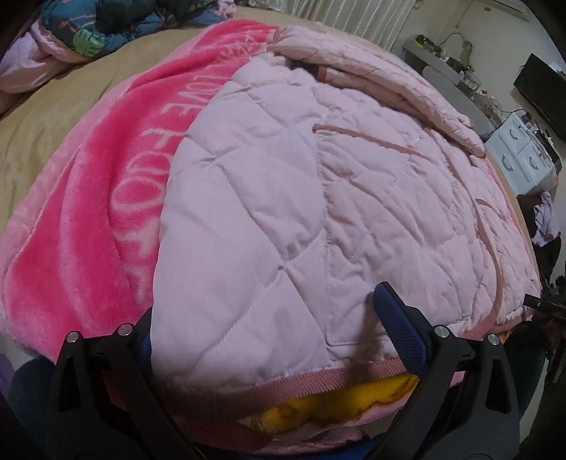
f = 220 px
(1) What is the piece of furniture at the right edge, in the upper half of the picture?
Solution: A small white drawer unit
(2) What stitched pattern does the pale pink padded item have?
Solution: Diamond quilting
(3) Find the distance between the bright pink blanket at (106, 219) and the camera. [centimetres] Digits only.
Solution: 9.9
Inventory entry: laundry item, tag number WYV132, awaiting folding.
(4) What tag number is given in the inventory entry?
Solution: WYV132
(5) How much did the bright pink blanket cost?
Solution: Can't tell from the photo
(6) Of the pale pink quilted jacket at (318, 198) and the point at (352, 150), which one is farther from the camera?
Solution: point at (352, 150)
